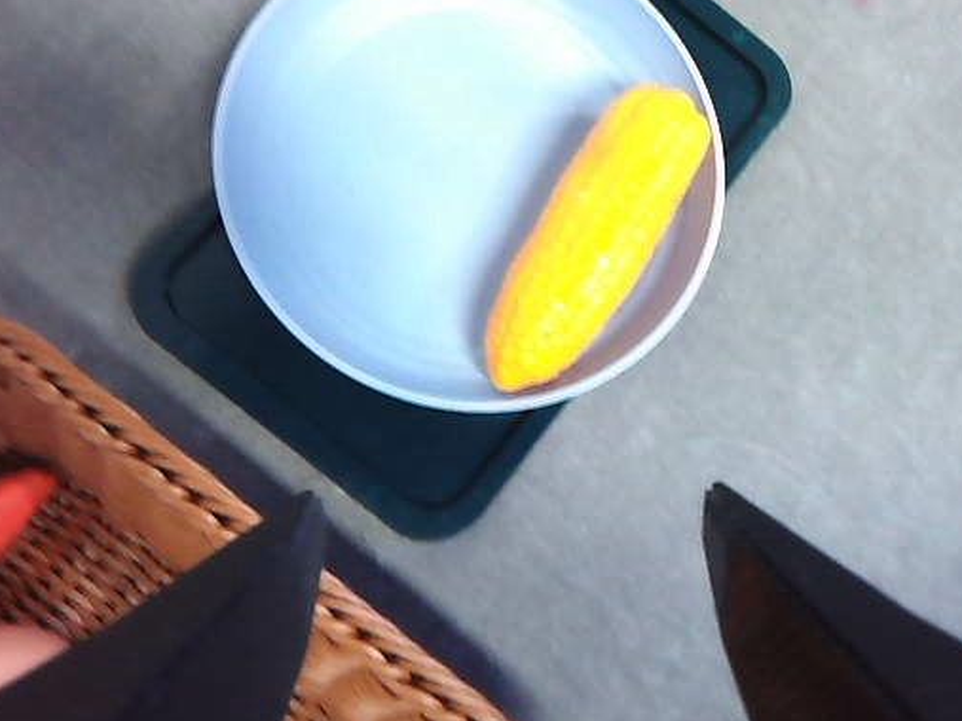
If the camera had to face the brown wicker basket at pixel column 137, row 513 squarely, which way would it rotate, right or left?

Left.

If the photo were rotated a quarter turn clockwise, would the brown wicker basket at pixel column 137, row 513 end up nearer the top or bottom?

Top.

